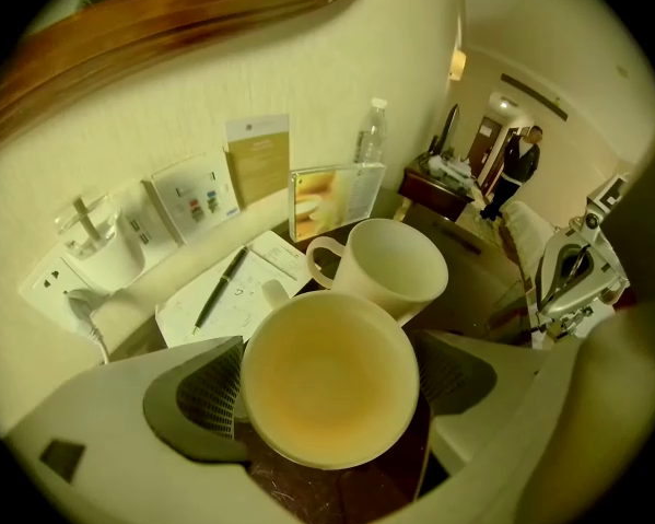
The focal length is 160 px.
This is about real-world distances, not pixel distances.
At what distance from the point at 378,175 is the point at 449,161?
127.9 cm

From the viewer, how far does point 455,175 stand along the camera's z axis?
0.792 metres

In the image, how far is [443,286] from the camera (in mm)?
104

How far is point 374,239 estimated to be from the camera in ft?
0.487

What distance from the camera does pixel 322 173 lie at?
0.198m

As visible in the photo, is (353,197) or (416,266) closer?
(416,266)

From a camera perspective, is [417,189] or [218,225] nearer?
[218,225]

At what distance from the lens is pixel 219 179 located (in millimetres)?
163

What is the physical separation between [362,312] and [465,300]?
0.824ft

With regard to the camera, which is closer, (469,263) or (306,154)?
(306,154)

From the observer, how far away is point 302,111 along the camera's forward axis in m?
0.194

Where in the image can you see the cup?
(330, 383)

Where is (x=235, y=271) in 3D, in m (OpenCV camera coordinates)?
(-0.123, 0.014, 0.205)

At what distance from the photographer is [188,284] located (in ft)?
0.599

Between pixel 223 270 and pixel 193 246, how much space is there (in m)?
0.051

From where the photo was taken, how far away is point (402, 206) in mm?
393

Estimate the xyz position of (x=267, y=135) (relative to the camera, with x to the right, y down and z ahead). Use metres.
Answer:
(-0.082, -0.170, 0.180)

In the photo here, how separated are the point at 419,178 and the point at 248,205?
105.5 cm
